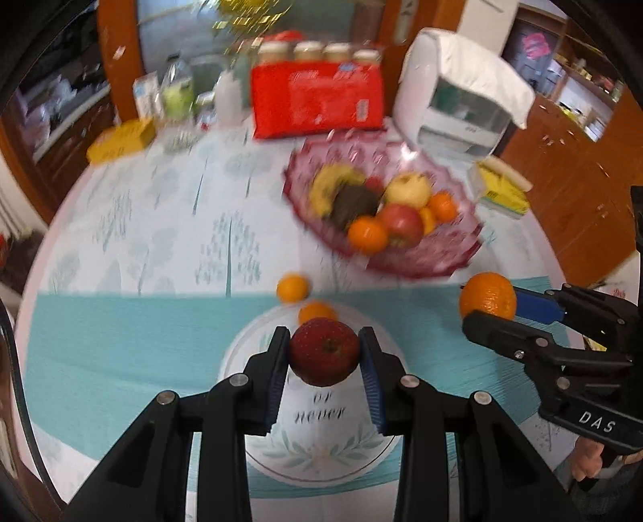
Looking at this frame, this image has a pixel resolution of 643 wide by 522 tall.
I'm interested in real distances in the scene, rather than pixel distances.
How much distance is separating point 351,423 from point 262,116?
49.4 cm

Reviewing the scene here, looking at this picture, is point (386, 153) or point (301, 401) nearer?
point (301, 401)

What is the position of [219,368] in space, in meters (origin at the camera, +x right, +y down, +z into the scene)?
(-0.105, 0.100, 0.230)

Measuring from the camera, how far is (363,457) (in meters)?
0.199

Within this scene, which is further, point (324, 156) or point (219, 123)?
point (219, 123)

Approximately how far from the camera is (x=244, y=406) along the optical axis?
0.069m

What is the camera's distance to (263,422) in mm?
64

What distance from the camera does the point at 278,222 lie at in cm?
33.2

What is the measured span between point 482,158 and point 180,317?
0.724 m

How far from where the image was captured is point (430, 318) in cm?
28.6

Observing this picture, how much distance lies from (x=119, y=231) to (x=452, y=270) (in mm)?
470

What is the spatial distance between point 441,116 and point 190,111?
1.674 feet

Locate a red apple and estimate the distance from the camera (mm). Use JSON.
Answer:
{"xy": [324, 351], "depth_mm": 101}

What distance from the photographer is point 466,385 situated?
0.244 metres

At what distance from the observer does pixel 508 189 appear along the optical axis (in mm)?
386

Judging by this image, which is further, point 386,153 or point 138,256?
point 386,153

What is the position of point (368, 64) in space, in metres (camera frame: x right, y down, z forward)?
(0.101, -0.431, 0.369)

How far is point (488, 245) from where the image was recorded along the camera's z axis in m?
0.365
